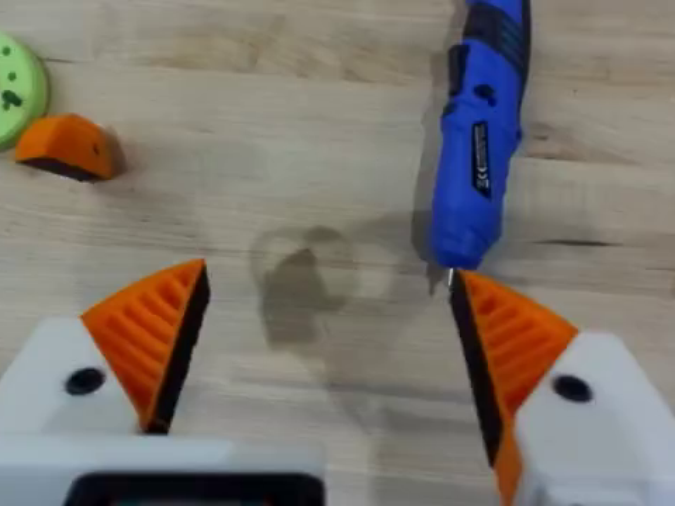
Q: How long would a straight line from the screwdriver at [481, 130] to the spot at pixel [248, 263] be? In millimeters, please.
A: About 187 millimeters.
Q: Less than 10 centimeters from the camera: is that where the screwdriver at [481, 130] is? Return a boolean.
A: False
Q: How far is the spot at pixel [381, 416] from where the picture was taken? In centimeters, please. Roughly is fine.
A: About 38 centimeters.
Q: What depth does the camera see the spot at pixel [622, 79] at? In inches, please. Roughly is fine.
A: About 15 inches.
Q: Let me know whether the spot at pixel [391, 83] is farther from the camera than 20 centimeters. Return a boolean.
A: True
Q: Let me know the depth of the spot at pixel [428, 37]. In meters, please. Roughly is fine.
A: About 0.38 meters.
